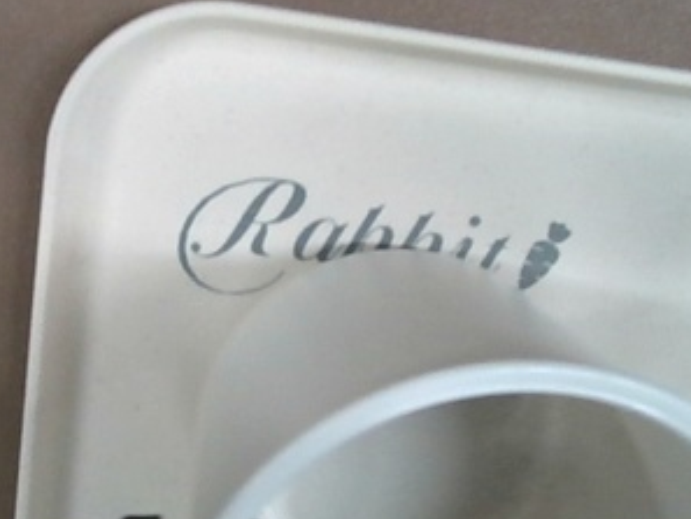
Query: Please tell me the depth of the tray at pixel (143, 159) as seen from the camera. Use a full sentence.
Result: The camera sees the tray at pixel (143, 159) at a depth of 18.7 cm.
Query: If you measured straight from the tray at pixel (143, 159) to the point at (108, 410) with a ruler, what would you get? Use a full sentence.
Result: The segment joining the tray at pixel (143, 159) and the point at (108, 410) has a length of 5.8 cm.
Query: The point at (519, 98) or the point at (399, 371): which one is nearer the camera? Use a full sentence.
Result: Comparing the point at (519, 98) with the point at (399, 371), the nearer to the camera is the point at (399, 371).
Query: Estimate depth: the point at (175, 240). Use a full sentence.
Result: The point at (175, 240) lies at roughly 19.3 cm from the camera.
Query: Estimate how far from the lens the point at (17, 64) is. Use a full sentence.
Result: The camera is separated from the point at (17, 64) by 18.2 cm.
